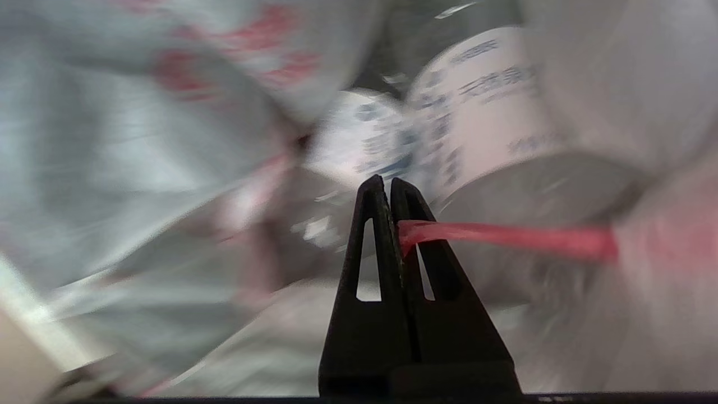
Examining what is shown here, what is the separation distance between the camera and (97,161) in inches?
6.50
